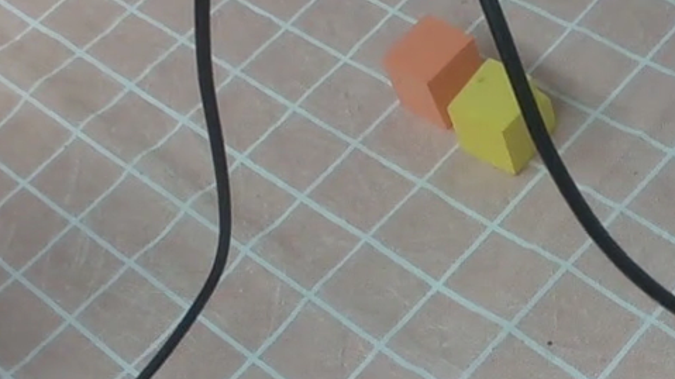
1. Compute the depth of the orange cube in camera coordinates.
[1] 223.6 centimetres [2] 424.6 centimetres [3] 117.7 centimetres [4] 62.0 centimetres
[4]
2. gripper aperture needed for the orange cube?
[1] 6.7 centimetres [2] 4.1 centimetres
[2]
